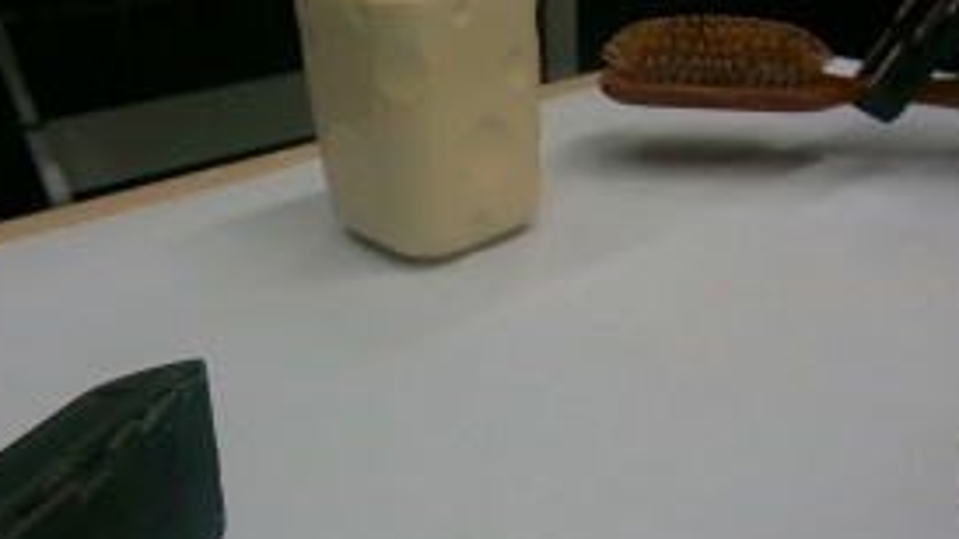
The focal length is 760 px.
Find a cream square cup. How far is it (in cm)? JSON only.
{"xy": [414, 33], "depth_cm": 28.2}
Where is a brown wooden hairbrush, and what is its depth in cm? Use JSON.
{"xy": [715, 61], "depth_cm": 41.5}
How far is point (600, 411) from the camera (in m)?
0.244
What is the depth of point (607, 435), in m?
0.234
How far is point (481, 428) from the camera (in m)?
0.239
